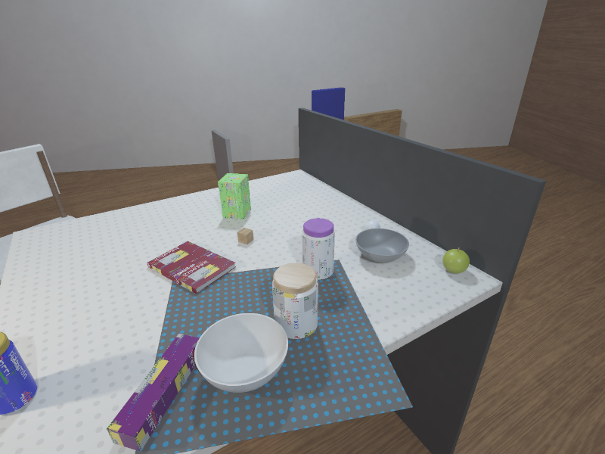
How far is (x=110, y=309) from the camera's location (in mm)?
768

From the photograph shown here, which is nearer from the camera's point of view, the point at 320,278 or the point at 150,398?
the point at 150,398

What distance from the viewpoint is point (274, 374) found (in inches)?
22.00

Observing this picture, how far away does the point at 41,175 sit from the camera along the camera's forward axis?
5.799 feet

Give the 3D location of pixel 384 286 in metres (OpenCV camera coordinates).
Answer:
(0.192, 0.139, 0.825)

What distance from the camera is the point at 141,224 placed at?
1.111 meters

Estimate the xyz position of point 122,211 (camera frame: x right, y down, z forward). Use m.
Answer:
(-0.607, -0.052, 1.193)

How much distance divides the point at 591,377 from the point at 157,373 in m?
1.792

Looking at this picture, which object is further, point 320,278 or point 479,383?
point 479,383

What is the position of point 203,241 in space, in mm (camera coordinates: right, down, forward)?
(-285, 42, 1013)

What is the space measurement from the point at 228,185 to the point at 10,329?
0.617 meters

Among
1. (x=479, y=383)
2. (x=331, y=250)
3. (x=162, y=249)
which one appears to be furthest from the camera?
(x=479, y=383)

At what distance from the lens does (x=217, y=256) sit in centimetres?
91.7

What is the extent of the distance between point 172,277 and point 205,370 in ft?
1.048

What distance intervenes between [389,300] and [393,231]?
0.792 feet

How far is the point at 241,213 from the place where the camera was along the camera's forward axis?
1.120 m

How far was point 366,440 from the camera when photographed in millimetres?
1296

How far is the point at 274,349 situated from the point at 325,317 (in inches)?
5.65

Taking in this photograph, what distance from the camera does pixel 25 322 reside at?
0.737m

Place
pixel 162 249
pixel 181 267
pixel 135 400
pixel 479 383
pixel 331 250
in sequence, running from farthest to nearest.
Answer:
pixel 479 383 → pixel 162 249 → pixel 181 267 → pixel 331 250 → pixel 135 400

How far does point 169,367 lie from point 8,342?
24.0 centimetres

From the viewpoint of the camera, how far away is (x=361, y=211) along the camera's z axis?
1169mm

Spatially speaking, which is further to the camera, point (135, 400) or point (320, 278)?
point (320, 278)
